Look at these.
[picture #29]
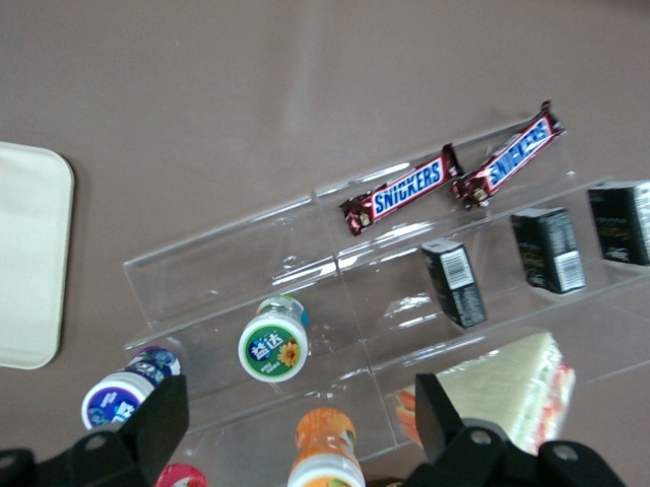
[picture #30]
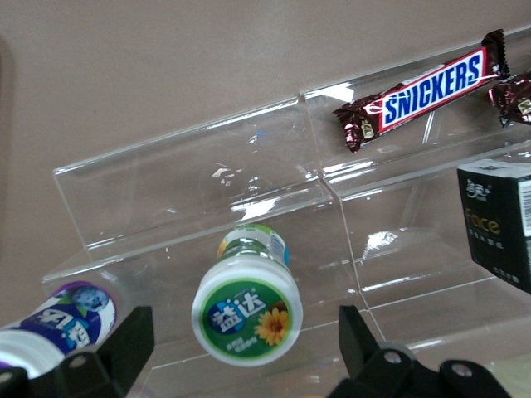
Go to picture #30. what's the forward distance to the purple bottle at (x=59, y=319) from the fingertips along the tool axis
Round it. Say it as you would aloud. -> four centimetres
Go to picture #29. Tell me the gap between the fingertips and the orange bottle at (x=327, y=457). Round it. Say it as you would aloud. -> fifteen centimetres
